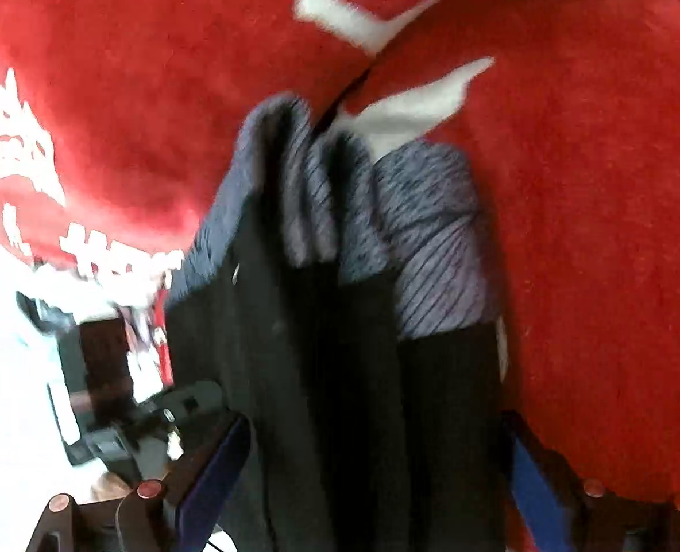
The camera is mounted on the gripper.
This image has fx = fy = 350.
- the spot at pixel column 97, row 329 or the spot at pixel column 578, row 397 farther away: the spot at pixel column 97, row 329
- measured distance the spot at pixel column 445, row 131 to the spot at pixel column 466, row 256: 5 centimeters
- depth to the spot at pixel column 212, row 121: 18 centimeters
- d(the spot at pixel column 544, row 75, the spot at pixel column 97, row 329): 34 centimeters
